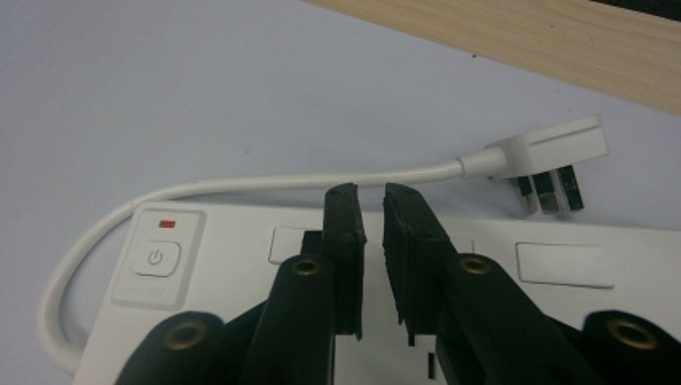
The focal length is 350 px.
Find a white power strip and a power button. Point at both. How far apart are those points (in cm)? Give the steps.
White power strip: pixel (204, 251), depth: about 13.3 cm
Power button: pixel (156, 259), depth: about 13.2 cm
Difference in the image plane: about 1.8 cm
Depth difference = 13.3 - 13.2 = 0.1 cm
Straight-line distance = sqrt(difference in the image plane^2 + depth difference^2) = sqrt(1.8^2 + 0.1^2) = 1.8 cm
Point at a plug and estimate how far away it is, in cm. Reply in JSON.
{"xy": [535, 156], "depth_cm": 12.7}
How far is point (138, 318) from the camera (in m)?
0.12
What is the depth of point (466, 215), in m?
0.15
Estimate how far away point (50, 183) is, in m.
0.18
